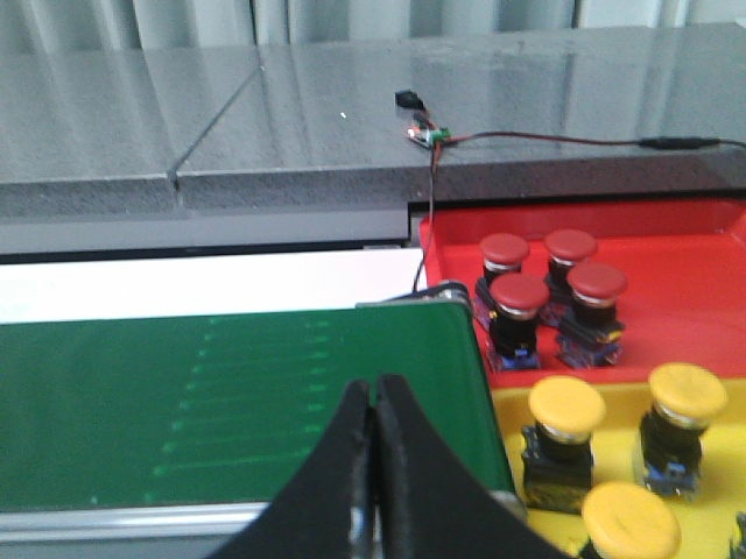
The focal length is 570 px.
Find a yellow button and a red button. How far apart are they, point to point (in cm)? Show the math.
Yellow button: at (631, 524), depth: about 23.8 cm
Red button: at (521, 291), depth: about 37.7 cm
Difference in the image plane: about 9.0 cm
Depth difference = 37.7 - 23.8 = 13.9 cm
Total distance = sqrt(difference in the image plane^2 + depth difference^2) = sqrt(9.0^2 + 13.9^2) = 16.6 cm
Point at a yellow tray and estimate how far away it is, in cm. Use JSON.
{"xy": [705, 518], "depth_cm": 31.8}
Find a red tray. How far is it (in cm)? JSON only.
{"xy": [680, 249], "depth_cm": 55.3}
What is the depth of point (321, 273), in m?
0.558
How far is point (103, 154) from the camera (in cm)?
59.4
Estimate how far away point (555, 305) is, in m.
0.451
